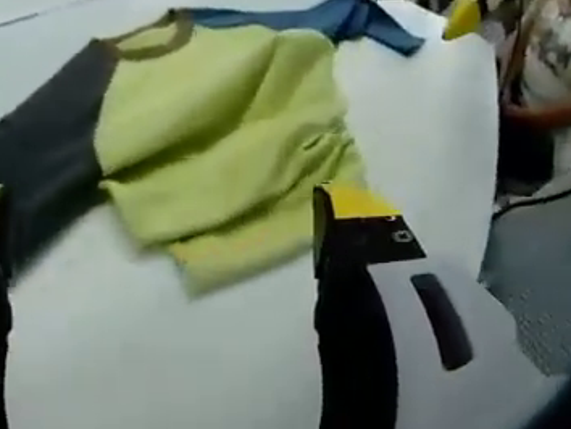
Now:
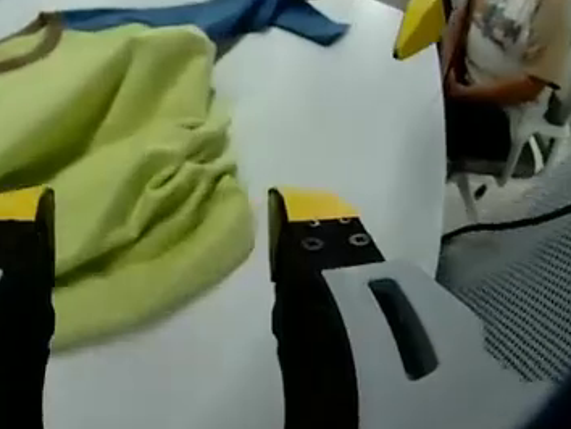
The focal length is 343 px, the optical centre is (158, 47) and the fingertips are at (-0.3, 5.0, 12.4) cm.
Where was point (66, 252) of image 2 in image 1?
[243, 198]
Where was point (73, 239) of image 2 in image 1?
[246, 188]
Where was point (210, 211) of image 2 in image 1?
[339, 171]
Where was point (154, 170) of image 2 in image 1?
[303, 137]
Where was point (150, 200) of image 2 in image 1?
[301, 159]
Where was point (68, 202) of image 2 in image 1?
[234, 162]
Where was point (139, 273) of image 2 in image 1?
[290, 216]
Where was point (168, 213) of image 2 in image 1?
[313, 171]
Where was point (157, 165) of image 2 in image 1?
[306, 133]
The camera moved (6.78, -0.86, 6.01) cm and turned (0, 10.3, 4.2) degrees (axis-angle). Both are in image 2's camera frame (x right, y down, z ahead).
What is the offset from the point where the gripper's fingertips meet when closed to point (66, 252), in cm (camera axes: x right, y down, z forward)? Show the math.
In image 1: (243, 198)
Lens distortion: too large to triangulate
Depth ≈ 14.3 cm
Right of the camera ≈ -4.5 cm
Down from the camera ≈ 10.1 cm
Offset = (right, down, depth) - fingertips = (-4.5, 10.1, 14.3) - (-0.3, 5.0, 12.4) = (-4.2, 5.1, 1.9) cm
Would closing now pinch that exact spot? no
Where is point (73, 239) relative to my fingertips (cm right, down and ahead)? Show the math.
In image 1: (246, 188)
Lens distortion: too large to triangulate
Depth ≈ 14.9 cm
Right of the camera ≈ -4.3 cm
Down from the camera ≈ 9.6 cm
Offset = (right, down, depth) - fingertips = (-4.3, 9.6, 14.9) - (-0.3, 5.0, 12.4) = (-4.0, 4.6, 2.5) cm
Would closing now pinch that exact spot? no
